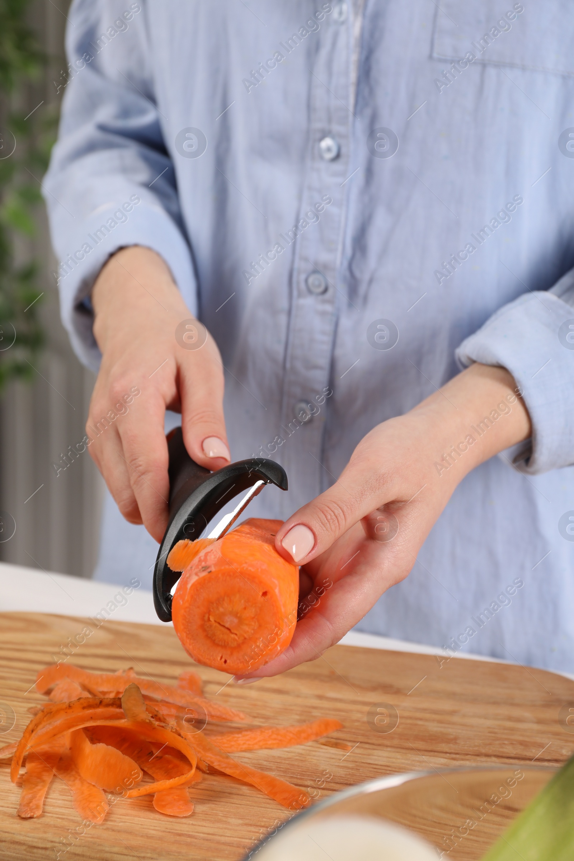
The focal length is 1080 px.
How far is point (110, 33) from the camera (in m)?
0.65
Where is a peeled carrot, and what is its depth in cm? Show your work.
Position in the image: (236, 599)
Endpoints: (221, 668), (254, 518)
Size in pixels = √((254 − 221)² + (668 − 518)²) = 154 px
Real size ≈ 6.2 cm
Depth = focal length × real size / size in pixels = 1080 × 6.2 / 154 = 43.5 cm
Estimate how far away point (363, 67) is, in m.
0.56
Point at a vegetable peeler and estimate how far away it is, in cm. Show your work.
Position in the image: (203, 506)
Endpoints: (153, 603), (249, 458)
Size in pixels = √((249 − 153)² + (603 − 458)²) = 174 px
Real size ≈ 7.2 cm
Depth = focal length × real size / size in pixels = 1080 × 7.2 / 174 = 44.7 cm
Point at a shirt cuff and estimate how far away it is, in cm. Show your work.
Position in the image: (97, 253)
Endpoints: (63, 322), (164, 210)
Size in pixels = √((164 − 63)² + (322 − 210)²) = 151 px
Real size ≈ 8.4 cm
Depth = focal length × real size / size in pixels = 1080 × 8.4 / 151 = 60.1 cm
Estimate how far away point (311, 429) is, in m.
0.60
